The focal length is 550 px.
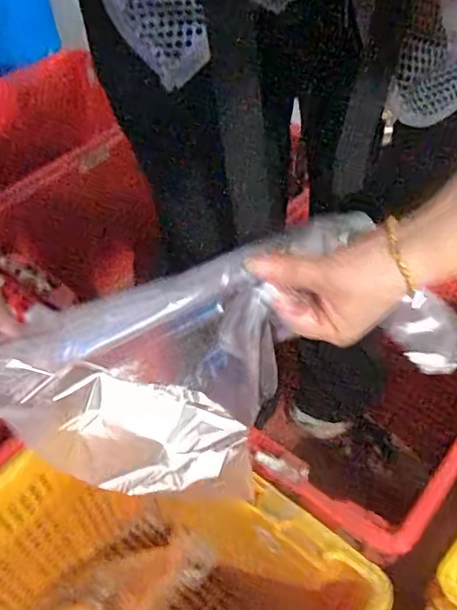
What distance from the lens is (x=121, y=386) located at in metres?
0.477

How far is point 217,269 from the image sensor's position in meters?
0.419

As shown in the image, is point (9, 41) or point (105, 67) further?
point (9, 41)

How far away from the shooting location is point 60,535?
0.712 meters

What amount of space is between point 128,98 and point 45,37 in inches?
41.74

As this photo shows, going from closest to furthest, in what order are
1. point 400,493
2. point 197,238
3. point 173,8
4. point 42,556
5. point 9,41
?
point 173,8 → point 197,238 → point 42,556 → point 400,493 → point 9,41

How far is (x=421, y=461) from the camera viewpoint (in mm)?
843

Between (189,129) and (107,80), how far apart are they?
96 millimetres

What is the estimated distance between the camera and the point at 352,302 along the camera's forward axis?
1.238 feet

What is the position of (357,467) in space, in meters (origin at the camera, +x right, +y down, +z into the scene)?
(0.202, 0.255, 0.856)

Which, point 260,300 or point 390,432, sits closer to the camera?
point 260,300

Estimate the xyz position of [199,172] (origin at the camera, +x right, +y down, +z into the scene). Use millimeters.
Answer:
(-24, -106, 459)

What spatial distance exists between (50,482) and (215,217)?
15.51 inches

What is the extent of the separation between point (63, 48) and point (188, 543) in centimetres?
120.0

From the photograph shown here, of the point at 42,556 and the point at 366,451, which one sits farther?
the point at 366,451

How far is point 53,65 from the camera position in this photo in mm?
1381

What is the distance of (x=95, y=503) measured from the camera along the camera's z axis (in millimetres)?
751

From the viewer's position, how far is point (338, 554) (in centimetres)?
50.9

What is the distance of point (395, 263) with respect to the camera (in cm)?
36.1

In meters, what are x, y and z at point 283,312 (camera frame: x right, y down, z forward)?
(0.039, 0.006, 0.394)

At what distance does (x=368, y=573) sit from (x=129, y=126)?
0.447m

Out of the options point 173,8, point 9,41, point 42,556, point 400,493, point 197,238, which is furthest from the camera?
point 9,41
